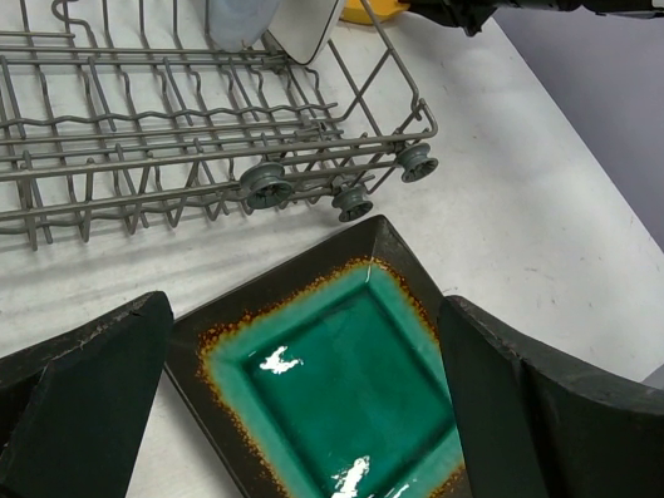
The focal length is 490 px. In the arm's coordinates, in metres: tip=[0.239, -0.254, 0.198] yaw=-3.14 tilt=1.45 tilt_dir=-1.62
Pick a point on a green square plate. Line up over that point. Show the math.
Green square plate: at (308, 371)
Where the gripper would land: (182, 425)
Error right in the picture ≈ 0.075 m
Error up in the picture ≈ 0.040 m
Picture right, in the arm's axes = (cos(yaw), sin(yaw)) = (cos(-3.14), sin(-3.14)) = (-1.000, -0.002)
Picture up, in the arm's axes = (-sin(yaw), cos(yaw)) = (0.002, -1.000)
Move = error right × picture right + error up × picture up = 0.075 × (-1.000, -0.002) + 0.040 × (0.002, -1.000) = (-0.075, -0.040) m
New position = tip + move = (0.239, -0.254) + (-0.075, -0.040) = (0.164, -0.294) m
Distance to move = √((-0.075)² + (-0.040)²) = 0.085 m
Lined up already (within 0.02 m)? 0.085 ≥ 0.02, so no
